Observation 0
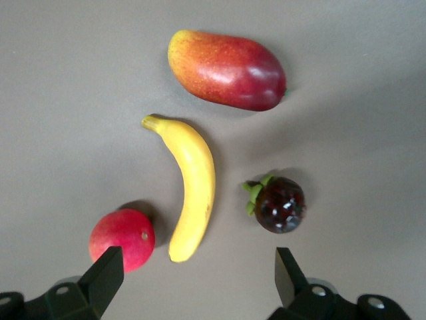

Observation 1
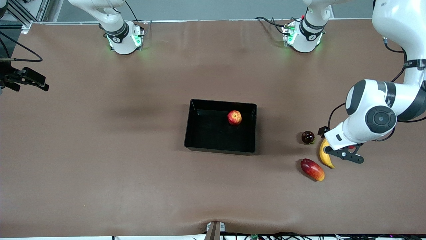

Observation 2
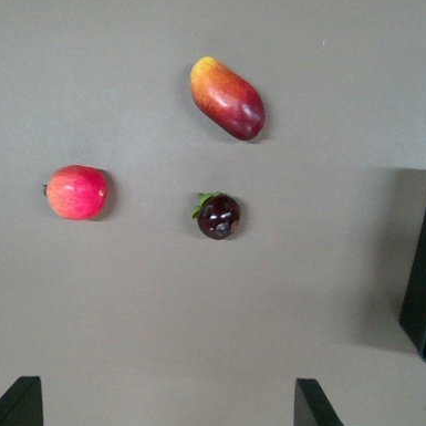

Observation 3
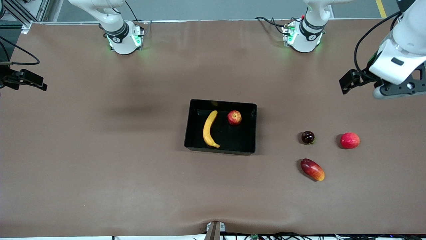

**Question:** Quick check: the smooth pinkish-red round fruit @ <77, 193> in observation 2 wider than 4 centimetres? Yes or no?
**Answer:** yes

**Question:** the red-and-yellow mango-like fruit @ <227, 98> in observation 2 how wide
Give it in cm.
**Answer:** I'd estimate 6.3 centimetres.

